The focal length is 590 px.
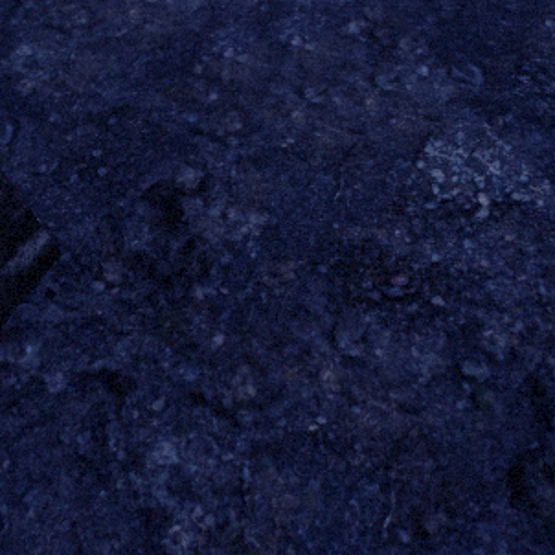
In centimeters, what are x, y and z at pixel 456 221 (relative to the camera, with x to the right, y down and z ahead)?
(72, -23, 236)

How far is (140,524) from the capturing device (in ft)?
6.19

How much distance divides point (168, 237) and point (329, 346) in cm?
81

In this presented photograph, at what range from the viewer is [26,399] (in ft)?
6.95

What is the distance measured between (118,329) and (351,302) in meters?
0.89

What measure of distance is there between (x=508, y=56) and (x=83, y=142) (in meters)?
2.05

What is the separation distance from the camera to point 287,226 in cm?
240

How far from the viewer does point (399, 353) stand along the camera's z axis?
210 centimetres

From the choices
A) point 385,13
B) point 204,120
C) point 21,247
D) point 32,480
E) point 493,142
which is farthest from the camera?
point 385,13

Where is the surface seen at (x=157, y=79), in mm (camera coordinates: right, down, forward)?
(-598, -981, 2890)

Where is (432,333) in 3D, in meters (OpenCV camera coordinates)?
(0.56, 0.20, 2.13)

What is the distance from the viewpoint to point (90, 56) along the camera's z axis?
119 inches

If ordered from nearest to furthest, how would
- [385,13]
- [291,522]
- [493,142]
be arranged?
[291,522]
[493,142]
[385,13]

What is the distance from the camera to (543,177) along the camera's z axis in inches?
95.8

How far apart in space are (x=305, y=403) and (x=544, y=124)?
163 cm

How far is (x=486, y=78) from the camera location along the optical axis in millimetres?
2734

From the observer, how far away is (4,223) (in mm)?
2057

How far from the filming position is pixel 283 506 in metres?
1.88

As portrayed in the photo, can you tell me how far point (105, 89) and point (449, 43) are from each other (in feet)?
5.59

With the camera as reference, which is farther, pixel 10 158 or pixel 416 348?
pixel 10 158

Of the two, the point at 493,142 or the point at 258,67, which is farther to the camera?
the point at 258,67

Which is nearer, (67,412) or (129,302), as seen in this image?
(67,412)

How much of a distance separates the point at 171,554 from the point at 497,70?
2.45m
